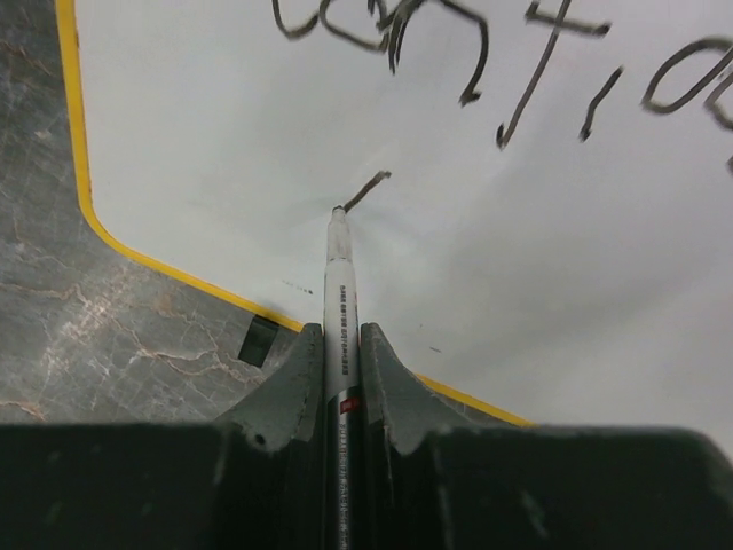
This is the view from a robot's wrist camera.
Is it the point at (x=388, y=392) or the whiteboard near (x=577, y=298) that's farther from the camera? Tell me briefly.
The farther one is the whiteboard near (x=577, y=298).
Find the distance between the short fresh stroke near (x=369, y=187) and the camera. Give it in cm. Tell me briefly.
Looks like 17.6 cm.
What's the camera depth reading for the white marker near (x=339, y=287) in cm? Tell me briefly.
Close to 14.8 cm.
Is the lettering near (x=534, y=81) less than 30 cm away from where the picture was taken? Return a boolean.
true
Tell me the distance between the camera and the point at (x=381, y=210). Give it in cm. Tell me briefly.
18.1 cm from the camera.
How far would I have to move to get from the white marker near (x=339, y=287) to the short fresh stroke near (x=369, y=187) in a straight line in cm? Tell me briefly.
~4.5 cm
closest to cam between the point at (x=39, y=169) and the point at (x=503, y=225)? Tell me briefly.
The nearer one is the point at (x=503, y=225).
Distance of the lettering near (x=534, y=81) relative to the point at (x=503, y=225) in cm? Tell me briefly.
Straight line: 5.0 cm.
